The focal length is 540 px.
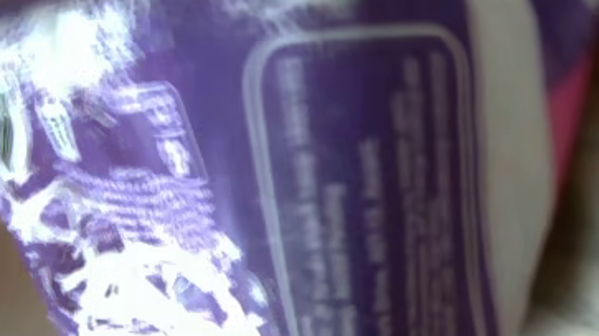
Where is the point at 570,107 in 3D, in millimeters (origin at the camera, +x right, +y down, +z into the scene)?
(52, -12, 98)

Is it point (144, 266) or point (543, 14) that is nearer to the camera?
point (543, 14)

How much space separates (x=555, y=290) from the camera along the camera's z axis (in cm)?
11.9

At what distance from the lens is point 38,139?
0.417ft

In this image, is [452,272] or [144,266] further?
[144,266]

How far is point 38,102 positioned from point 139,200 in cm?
3.2

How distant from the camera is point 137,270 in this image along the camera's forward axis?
0.402 ft

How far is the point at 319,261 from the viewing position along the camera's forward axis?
2.56 inches

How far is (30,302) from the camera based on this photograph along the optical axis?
26.2cm

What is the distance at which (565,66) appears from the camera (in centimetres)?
9.3

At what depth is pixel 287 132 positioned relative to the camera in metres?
0.066

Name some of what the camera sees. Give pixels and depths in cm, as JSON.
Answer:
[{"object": "packet", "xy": [322, 206], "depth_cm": 6.5}]

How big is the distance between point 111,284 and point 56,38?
0.180 ft

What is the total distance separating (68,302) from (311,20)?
0.111m

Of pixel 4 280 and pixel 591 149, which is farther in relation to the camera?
pixel 4 280

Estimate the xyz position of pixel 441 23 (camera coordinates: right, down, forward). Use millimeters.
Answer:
(17, -17, 64)

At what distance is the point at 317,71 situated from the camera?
64 mm

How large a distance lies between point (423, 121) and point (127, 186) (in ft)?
0.231
